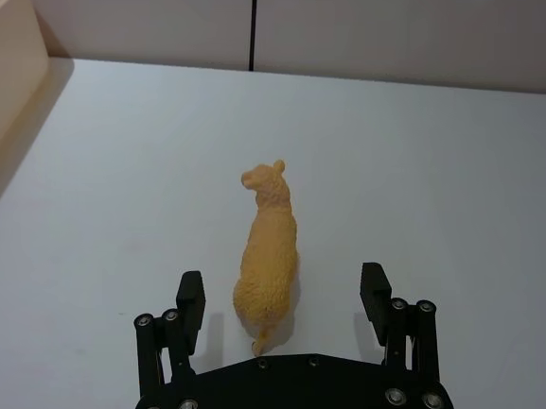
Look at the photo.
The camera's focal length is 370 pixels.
closer to camera (pixel <52, 248> vs the table near <445, 161>) = pixel <52, 248>
closer to camera (the tan toy animal near <270, 247> vs pixel <441, 33>) = tan toy animal near <270, 247>
closer to camera (pixel <298, 42> vs pixel <35, 153>) = pixel <35, 153>
closer to camera (pixel <163, 152> vs pixel <99, 69>) = pixel <163, 152>
depth reading for pixel <223, 122> (centimeters) = 32
the table near <445, 161> to the tan toy animal near <270, 247> straight line (centimeters) = 21
true distance pixel <35, 153> to pixel <441, 33> (centimeters) = 36
